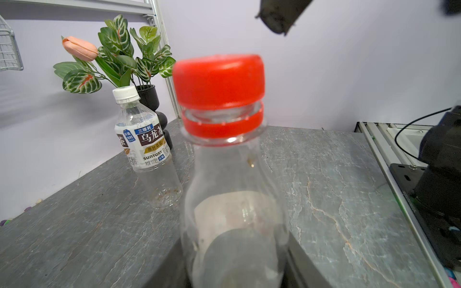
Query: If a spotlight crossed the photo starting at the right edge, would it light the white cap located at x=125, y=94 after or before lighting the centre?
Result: after
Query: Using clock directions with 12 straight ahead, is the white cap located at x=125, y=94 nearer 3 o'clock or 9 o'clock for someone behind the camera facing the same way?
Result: 9 o'clock
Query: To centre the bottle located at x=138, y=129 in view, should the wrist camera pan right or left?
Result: left
